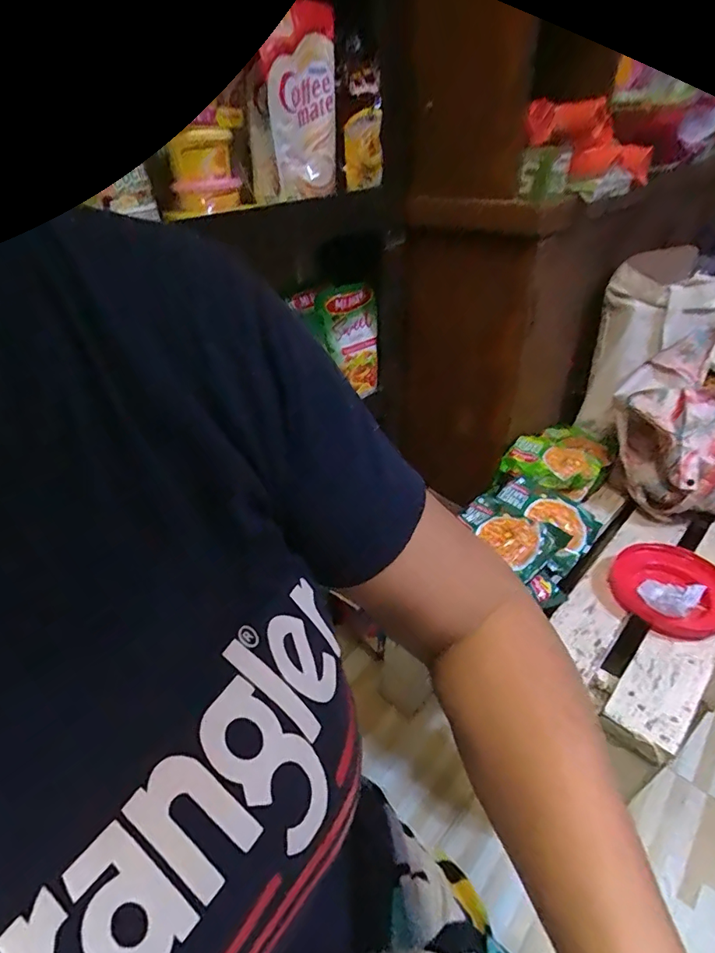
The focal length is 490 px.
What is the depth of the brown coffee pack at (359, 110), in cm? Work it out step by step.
Edge pixels: (353, 30), (364, 190)
Actual span ~ 20.3 cm
Apparent span = sqrt((364 - 353)**2 + (190 - 30)**2) = 160 px
Distance from the camera = focal length * actual span / apparent span = 490 * 20.3 / 160 = 62.2 cm
